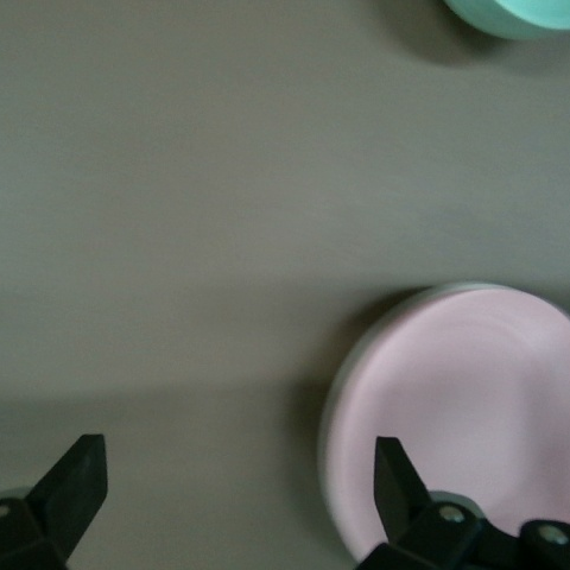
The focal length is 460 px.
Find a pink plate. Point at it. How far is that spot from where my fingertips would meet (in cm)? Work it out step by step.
Where the fingertips would meet: pixel (239, 464), depth: about 16.4 cm
Pink plate: pixel (487, 382), depth: about 30.9 cm
Forward = object depth - fingertip depth = 30.9 - 16.4 = 14.5 cm
Right of the fingertips: about 15.8 cm
Down from the fingertips: about 0.0 cm
Distance = sqrt(forward^2 + right^2 + down^2) = sqrt(14.5^2 + 15.8^2 + 0.0^2) = 21.4 cm
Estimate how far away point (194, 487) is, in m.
0.28
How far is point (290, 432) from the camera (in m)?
0.30
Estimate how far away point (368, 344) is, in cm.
28.9
